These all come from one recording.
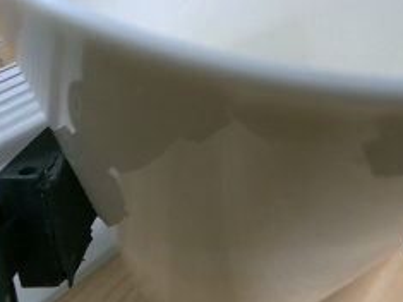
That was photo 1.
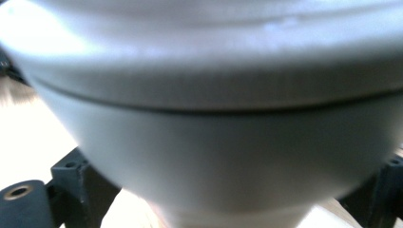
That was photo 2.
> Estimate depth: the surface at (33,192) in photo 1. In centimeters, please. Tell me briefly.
The surface at (33,192) in photo 1 sits about 7 cm away.
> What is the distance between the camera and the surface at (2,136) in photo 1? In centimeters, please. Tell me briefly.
21 cm from the camera.
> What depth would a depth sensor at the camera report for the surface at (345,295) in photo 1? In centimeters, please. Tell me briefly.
18 cm.
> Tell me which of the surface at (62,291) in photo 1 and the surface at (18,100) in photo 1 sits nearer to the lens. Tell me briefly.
The surface at (62,291) in photo 1 is closer.
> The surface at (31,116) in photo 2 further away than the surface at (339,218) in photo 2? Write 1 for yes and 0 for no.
1
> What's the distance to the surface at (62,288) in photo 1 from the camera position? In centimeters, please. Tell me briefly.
17 cm or so.
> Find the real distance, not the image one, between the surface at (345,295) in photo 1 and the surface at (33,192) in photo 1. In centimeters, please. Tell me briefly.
They're about 16 cm apart.
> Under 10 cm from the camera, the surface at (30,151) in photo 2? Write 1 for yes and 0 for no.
0
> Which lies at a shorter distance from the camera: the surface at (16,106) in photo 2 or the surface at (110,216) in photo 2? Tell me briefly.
The surface at (110,216) in photo 2.
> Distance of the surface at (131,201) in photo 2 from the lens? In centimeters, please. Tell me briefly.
15 cm from the camera.
